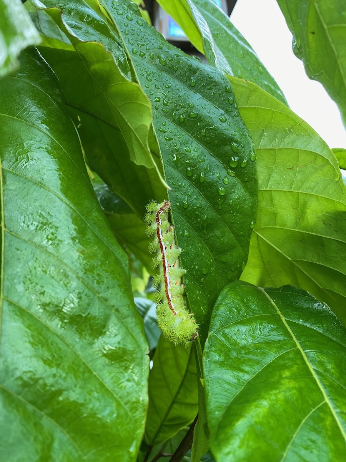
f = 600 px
1. How long is the caterpillar body segment seen at (169,278), in inches?
2.3 in.
2. Let's figure out how wide the caterpillar body segment seen at (169,278) is. In inches, please.
0.5 in.
3. what's the real distance the green leaf seen at (170,392) to the caterpillar body segment seen at (169,278)
In inches, please.
2.2 in.
